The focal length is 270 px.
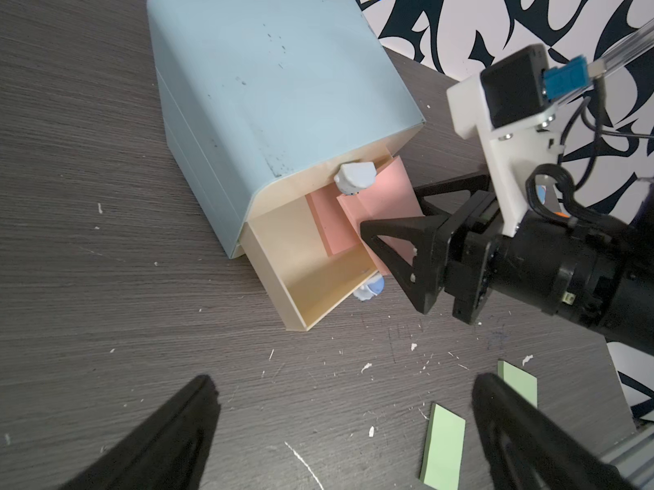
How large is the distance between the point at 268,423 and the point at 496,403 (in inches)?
9.55

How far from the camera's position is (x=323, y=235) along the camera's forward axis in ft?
0.885

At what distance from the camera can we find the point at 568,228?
0.502ft

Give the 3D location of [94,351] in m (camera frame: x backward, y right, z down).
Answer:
(-0.234, -0.187, 0.080)

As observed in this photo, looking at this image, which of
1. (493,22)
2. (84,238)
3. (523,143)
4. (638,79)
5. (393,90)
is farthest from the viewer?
(638,79)

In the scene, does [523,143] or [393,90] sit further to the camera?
[393,90]

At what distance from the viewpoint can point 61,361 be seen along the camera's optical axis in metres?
0.225

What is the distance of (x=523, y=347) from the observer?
44.7cm

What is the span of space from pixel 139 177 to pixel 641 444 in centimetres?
91.7

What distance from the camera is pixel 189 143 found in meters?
0.218

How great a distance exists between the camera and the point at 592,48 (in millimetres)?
600

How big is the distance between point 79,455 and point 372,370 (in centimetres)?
26.0

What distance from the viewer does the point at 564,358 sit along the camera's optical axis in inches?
18.95

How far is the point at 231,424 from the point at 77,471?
0.104 m

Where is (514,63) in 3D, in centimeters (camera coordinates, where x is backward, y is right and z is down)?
(-13.6, 9.9, -9.0)

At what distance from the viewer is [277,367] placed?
0.286 meters

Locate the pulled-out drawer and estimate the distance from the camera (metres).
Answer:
(305, 276), 0.259 metres

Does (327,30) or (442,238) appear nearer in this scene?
(442,238)
